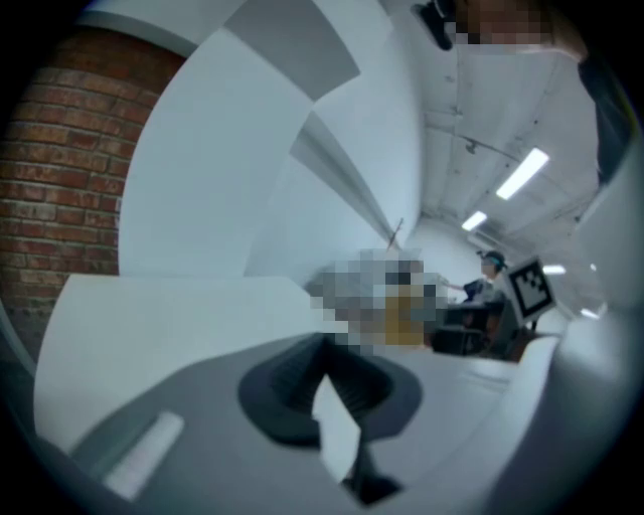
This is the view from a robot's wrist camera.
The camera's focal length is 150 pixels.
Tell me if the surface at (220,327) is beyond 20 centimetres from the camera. Yes.
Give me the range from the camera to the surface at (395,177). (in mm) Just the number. 1389
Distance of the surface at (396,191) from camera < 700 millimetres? No.
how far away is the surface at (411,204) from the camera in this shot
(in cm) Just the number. 261.7
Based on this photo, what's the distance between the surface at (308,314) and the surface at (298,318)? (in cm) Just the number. 5.4
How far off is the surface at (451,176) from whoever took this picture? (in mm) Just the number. 2396
